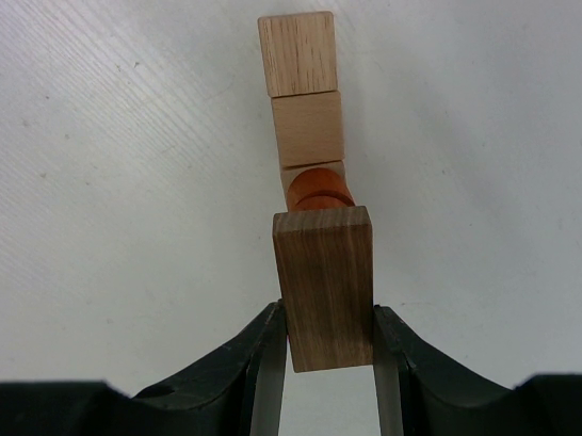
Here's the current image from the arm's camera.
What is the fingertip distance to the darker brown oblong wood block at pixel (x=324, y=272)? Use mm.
23
